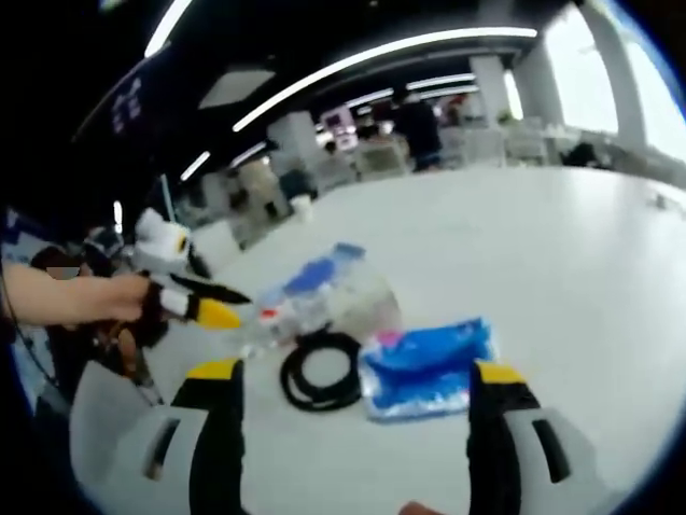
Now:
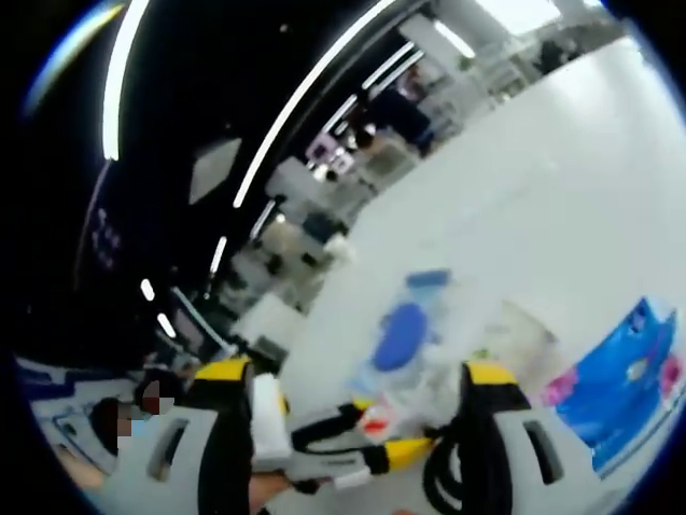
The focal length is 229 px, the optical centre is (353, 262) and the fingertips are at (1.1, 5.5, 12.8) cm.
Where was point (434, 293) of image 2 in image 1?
[347, 260]
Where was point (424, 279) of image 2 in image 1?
[347, 249]
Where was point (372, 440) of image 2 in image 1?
[260, 321]
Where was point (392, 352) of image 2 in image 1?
[301, 284]
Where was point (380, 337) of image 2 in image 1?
[297, 275]
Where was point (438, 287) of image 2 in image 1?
[352, 257]
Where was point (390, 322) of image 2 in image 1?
[309, 267]
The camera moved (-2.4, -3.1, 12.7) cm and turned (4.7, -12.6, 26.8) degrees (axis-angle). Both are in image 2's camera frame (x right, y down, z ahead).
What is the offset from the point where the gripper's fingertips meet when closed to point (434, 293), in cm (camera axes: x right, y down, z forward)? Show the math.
Match in image 1: (347, 260)
Lens distortion: too large to triangulate
Depth by eye ≈ 30.4 cm
Right of the camera ≈ 11.4 cm
Down from the camera ≈ 4.3 cm
From the fingertips = (right, down, depth) − fingertips = (11.4, 4.3, 30.4) − (1.1, 5.5, 12.8) = (10.3, -1.2, 17.6) cm
Between the fingers? no
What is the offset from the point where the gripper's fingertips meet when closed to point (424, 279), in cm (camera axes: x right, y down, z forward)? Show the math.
Match in image 1: (347, 249)
Lens distortion: too large to triangulate
Depth by eye ≈ 32.7 cm
Right of the camera ≈ 10.6 cm
Down from the camera ≈ 2.5 cm
From the fingertips = (right, down, depth) − fingertips = (10.6, 2.5, 32.7) − (1.1, 5.5, 12.8) = (9.5, -3.0, 19.9) cm
Between the fingers? no
